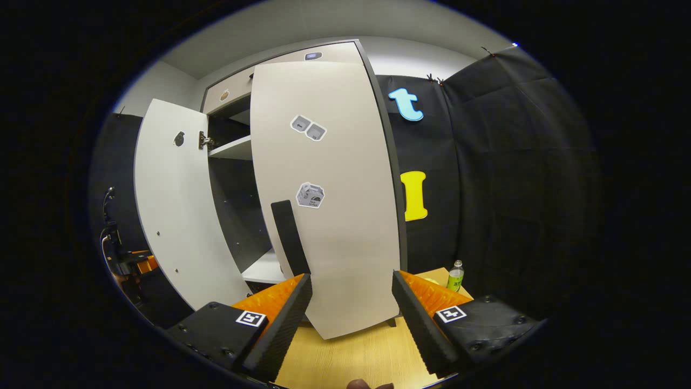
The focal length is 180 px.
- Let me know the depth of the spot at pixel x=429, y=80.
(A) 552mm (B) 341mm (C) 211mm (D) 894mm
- (D)
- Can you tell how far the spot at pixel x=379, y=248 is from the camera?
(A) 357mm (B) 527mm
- (A)
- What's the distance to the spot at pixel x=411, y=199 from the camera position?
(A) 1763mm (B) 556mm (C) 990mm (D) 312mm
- (C)
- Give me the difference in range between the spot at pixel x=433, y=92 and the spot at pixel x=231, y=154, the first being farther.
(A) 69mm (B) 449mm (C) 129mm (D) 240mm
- (B)
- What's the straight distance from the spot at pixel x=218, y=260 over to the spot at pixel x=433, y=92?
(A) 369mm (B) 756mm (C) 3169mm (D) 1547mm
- (D)
